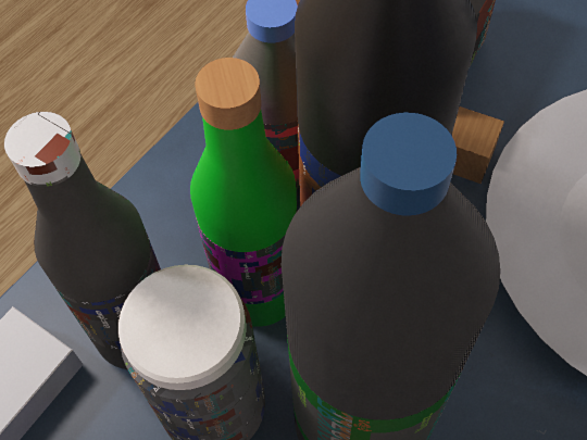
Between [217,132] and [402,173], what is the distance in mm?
153

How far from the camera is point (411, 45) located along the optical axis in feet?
1.16

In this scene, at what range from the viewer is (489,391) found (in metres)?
0.54

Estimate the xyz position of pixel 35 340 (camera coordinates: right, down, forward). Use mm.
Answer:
(-169, 79, 528)

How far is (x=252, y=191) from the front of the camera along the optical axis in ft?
1.39

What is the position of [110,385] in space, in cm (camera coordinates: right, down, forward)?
(-12.3, 11.1, 54.3)

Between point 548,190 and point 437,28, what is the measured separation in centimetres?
28.1

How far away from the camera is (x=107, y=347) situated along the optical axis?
51.2 cm

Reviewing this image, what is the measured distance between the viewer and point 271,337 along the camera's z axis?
55.7 cm

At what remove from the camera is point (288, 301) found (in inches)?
12.74

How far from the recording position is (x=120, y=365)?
54.3cm

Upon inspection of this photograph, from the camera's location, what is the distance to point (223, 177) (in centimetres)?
41.7

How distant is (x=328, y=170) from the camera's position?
439mm

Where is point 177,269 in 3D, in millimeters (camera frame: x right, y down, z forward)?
(-60, 26, 418)

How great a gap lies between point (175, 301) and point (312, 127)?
0.375ft

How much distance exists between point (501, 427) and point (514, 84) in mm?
284
